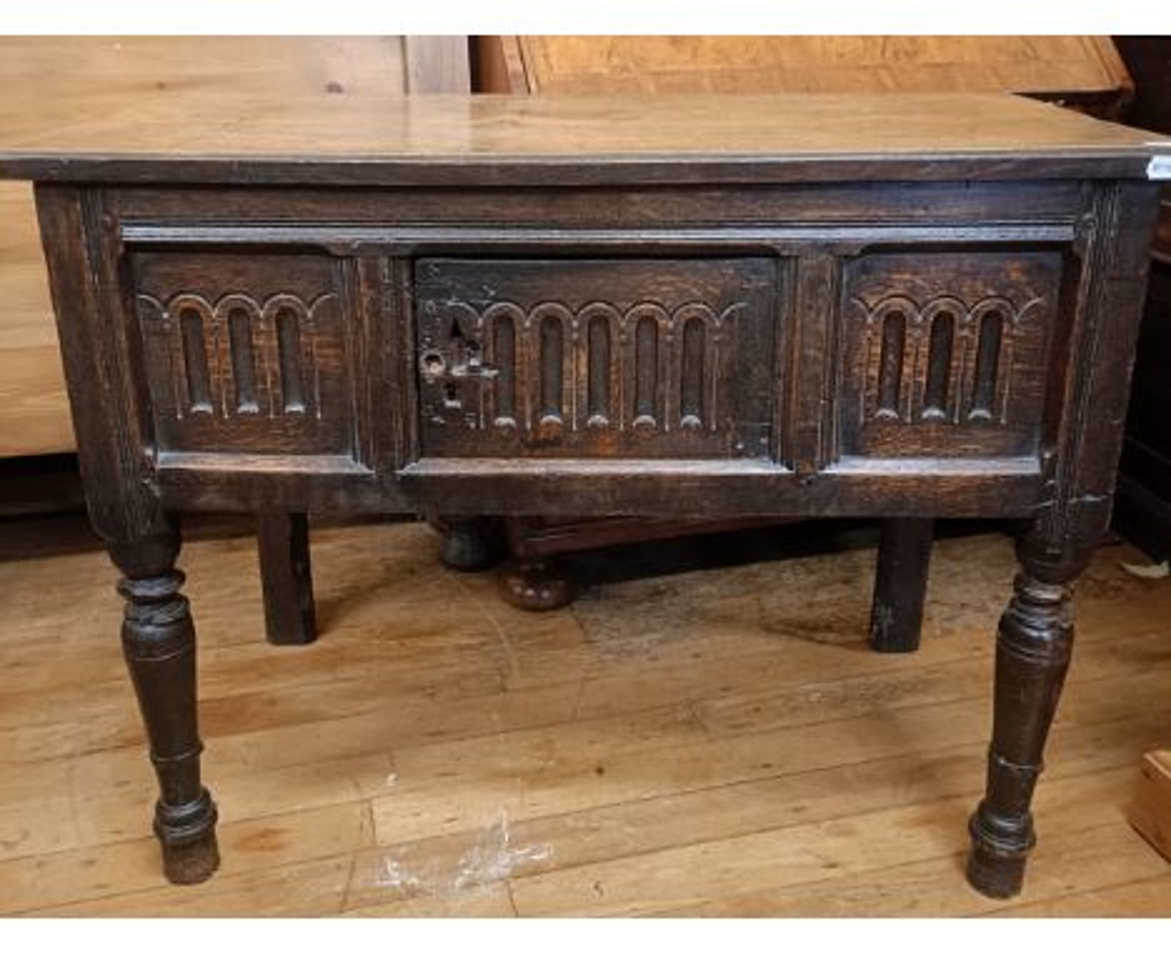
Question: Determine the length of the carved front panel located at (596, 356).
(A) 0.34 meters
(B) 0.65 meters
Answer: A

